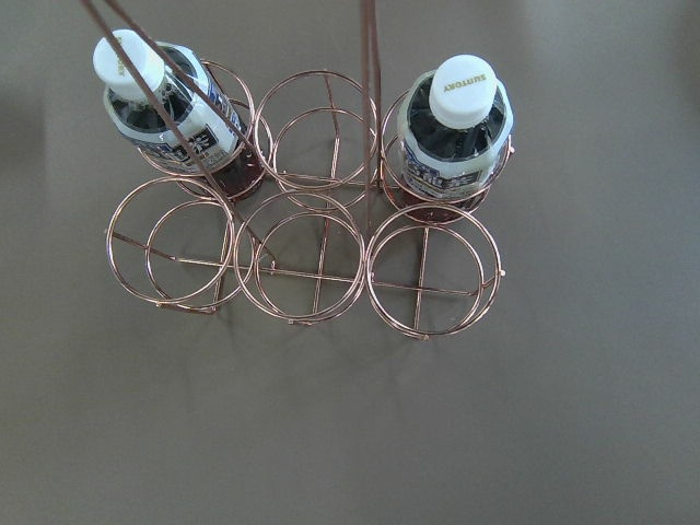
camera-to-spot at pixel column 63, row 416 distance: 17 inches
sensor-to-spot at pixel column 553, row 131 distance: 18 inches
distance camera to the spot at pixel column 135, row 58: 10 inches
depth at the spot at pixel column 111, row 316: 18 inches
